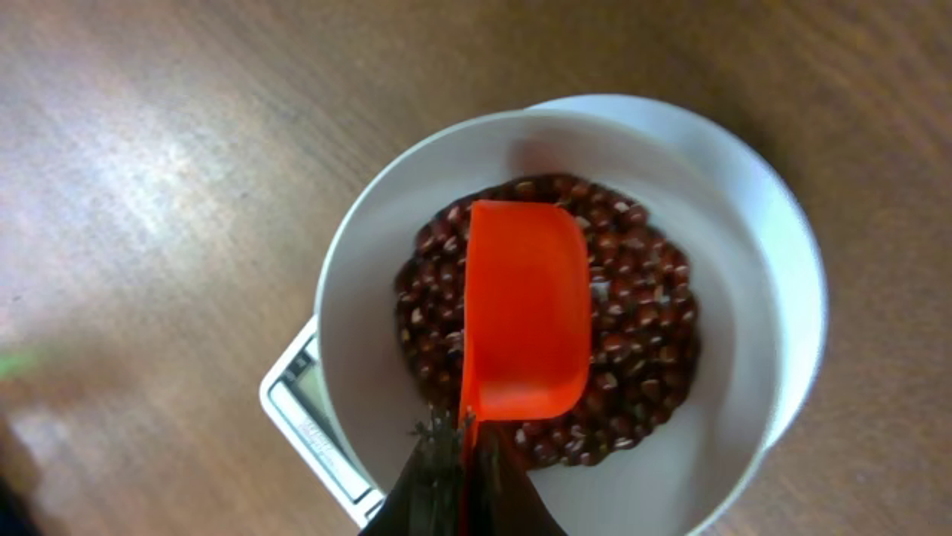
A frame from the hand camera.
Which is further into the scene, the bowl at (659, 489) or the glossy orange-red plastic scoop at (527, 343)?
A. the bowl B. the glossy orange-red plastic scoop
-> A
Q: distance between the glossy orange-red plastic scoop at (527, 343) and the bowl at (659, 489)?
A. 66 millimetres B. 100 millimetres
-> A
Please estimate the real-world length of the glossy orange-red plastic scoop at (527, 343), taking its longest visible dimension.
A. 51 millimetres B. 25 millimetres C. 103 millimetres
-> A
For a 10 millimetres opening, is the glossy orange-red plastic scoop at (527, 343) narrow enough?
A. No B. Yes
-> A
